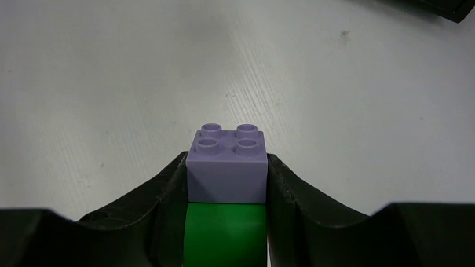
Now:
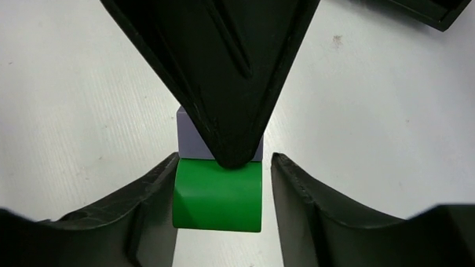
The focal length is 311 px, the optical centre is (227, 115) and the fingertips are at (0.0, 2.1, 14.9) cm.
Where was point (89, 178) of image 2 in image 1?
[90, 186]
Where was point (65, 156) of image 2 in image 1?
[66, 164]
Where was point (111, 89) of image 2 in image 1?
[112, 95]
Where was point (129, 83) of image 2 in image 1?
[130, 89]
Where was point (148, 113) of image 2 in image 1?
[150, 118]
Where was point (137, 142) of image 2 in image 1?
[138, 148]
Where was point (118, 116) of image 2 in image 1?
[120, 122]
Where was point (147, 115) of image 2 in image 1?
[148, 120]
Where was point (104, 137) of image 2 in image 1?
[105, 144]
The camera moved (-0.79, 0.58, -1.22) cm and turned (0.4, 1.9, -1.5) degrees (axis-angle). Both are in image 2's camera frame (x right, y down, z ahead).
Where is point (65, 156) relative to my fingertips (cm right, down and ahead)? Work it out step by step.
Same point in image 1: (66, 164)
Lens distortion: small
With the camera's turn undone = (66, 164) rotated by (-0.4, -1.9, 1.5) degrees = (51, 163)
Shift in x = 51 - 65 = -14 px
Pixels from centre = 51 - 227 = -176 px
Depth = (focal length × move right - pixels from centre × move ahead) / shift = (311 × (-0.79) - (-176) × (-1.22)) / (-14) = (-245.69 - 214.72) / (-14) = -460.41 / (-14) = 32.9 cm
Right of the camera ≈ -17.3 cm
Down from the camera ≈ 4.4 cm
Offset = (right, down, depth) - fingertips = (-17.3, 4.4, 32.9) - (0.0, 2.1, 14.9) = (-17.3, 2.3, 18.0) cm
Between the fingers? no
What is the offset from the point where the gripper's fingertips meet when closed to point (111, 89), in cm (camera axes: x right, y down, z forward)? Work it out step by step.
Same point in image 1: (112, 95)
Lens distortion: small, but there's too little parallax to triangulate reliably
Depth by eye ≈ 35.5 cm
Right of the camera = (x - centre x) × depth / focal length = (111 - 227) × 35.5 / 311 = -13.2 cm
Down from the camera = (y - centre y) × depth / focal length = (89 - 115) × 35.5 / 311 = -3.0 cm
Offset = (right, down, depth) - fingertips = (-13.2, -3.0, 35.5) - (0.0, 2.1, 14.9) = (-13.2, -5.1, 20.6) cm
Between the fingers? no
